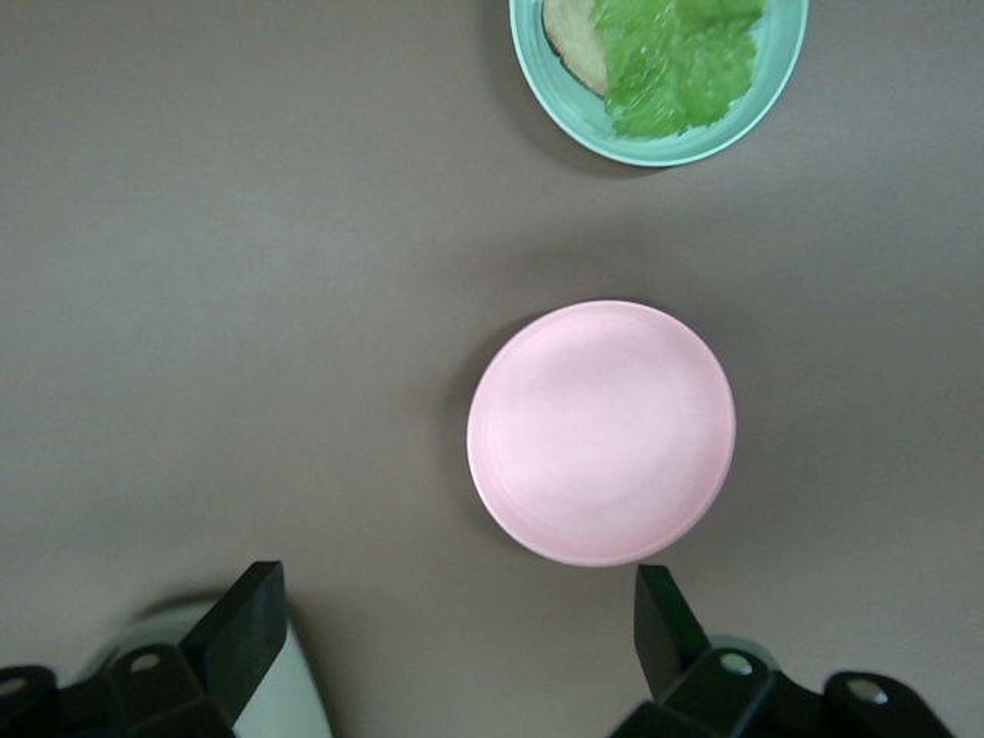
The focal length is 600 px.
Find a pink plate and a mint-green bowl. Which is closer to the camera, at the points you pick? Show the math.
Pink plate: pixel (603, 414), depth ≈ 45.7 cm
Mint-green bowl: pixel (569, 103), depth ≈ 40.7 cm
Depths: 40.7 < 45.7
Closer to the camera: mint-green bowl
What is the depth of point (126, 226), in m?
0.405
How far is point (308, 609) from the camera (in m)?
0.471
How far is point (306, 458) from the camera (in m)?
0.448
